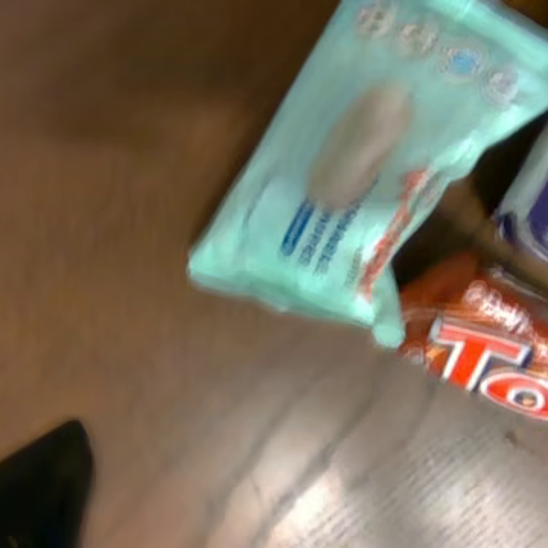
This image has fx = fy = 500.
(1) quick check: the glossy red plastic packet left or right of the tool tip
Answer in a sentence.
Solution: Measured against the claw, the glossy red plastic packet lies right.
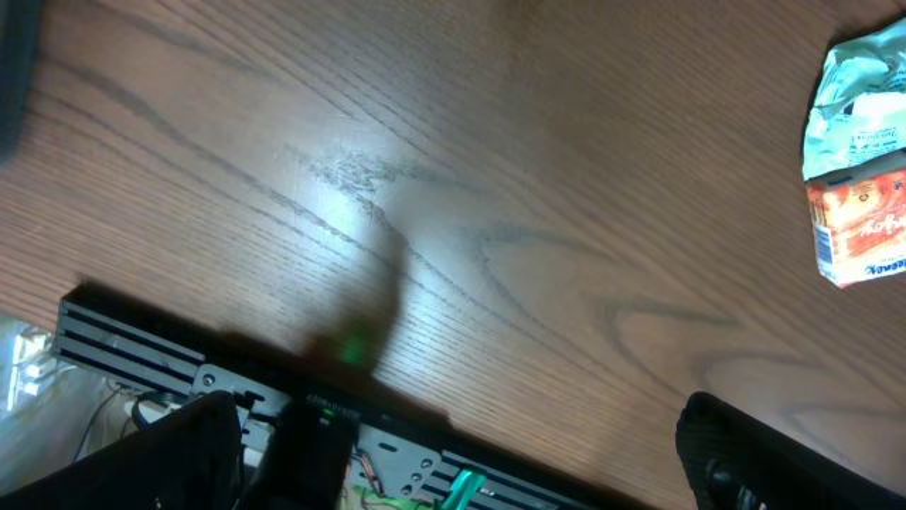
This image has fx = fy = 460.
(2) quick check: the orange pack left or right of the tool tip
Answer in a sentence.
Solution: Measured against the claw, the orange pack lies right.
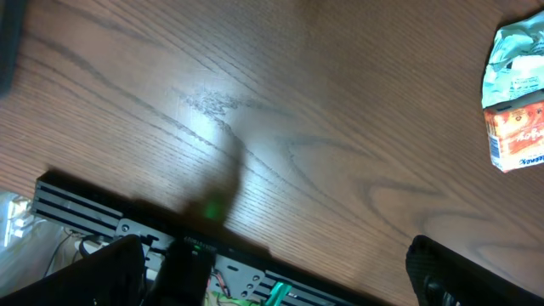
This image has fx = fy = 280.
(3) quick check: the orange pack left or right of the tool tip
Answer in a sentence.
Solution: Measured against the claw, the orange pack lies right.
